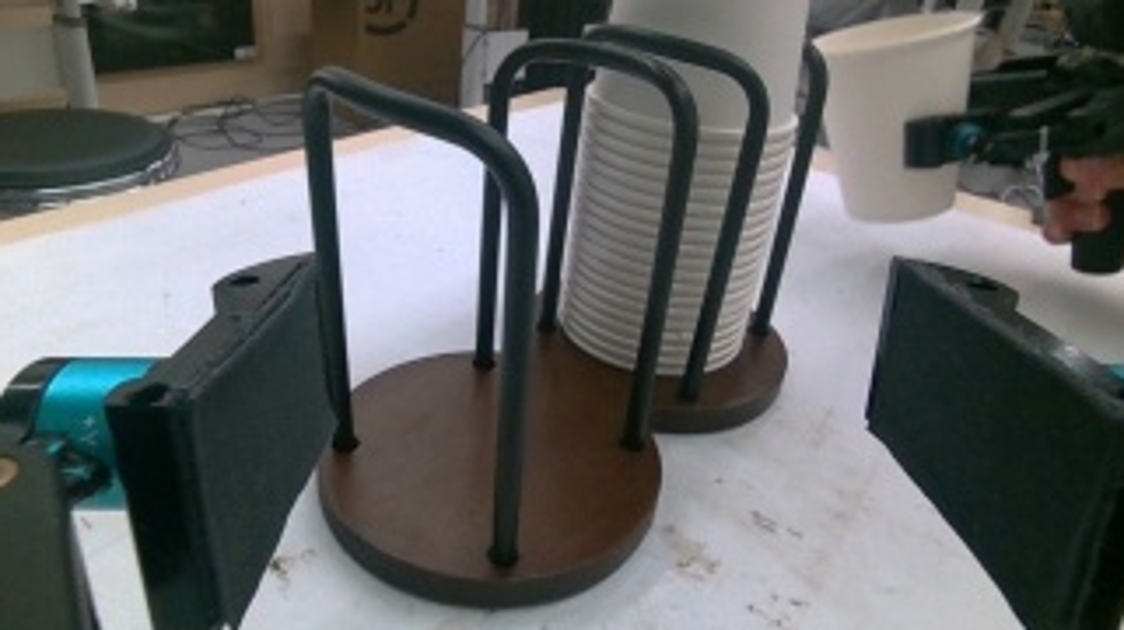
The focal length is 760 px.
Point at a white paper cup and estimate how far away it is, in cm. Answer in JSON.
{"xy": [894, 57], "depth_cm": 34.8}
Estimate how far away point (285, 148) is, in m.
2.394
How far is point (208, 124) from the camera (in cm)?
254.4
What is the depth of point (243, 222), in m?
0.399
